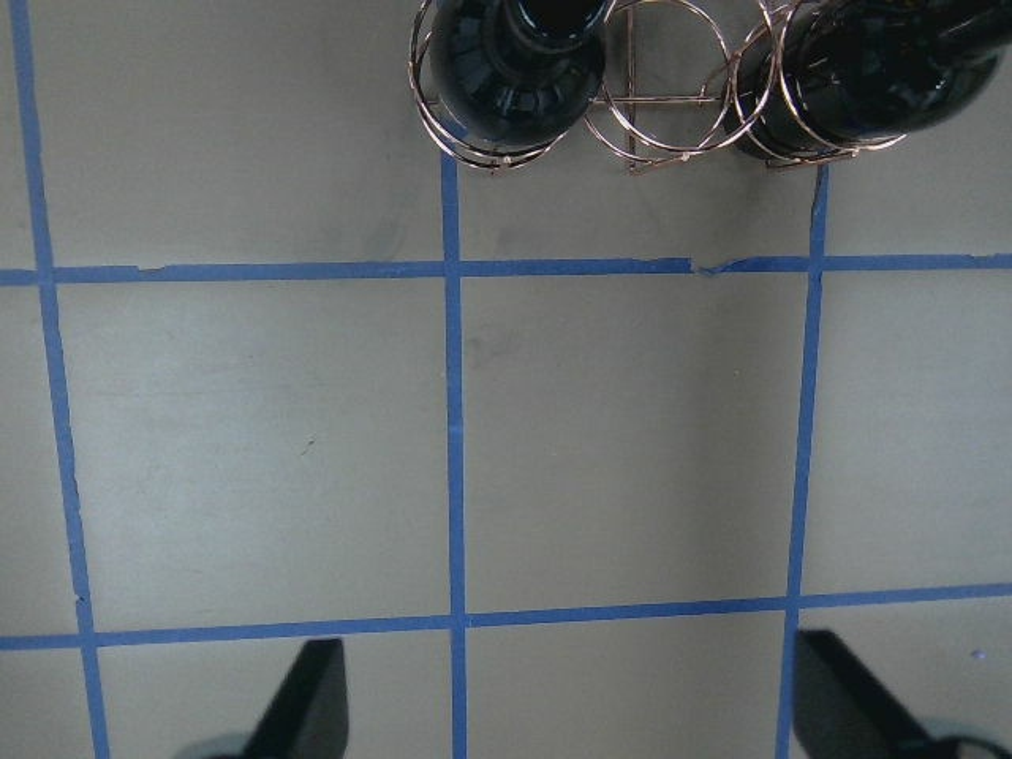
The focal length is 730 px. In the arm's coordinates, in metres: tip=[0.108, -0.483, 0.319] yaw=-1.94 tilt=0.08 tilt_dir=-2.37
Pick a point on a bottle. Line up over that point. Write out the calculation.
Bottle: at (517, 64)
Where the gripper would land: (493, 408)
Offset right in the image ≈ 0.003 m
Offset up in the image ≈ 0.157 m
Image right, in the arm's axes = (cos(yaw), sin(yaw)) = (cos(-1.94), sin(-1.94)) = (-0.361, -0.933)
Image up, in the arm's axes = (-sin(yaw), cos(yaw)) = (0.933, -0.361)
Move = offset right × image right + offset up × image up = 0.003 × (-0.361, -0.933) + 0.157 × (0.933, -0.361) = (0.145, -0.059) m
Target = tip + move = (0.108, -0.483) + (0.145, -0.059) = (0.253, -0.542) m
Length of the move = √(0.145² + (-0.059)²) = 0.157 m
Lined up before moving (within 0.02 m)? 0.157 ≥ 0.02, so no
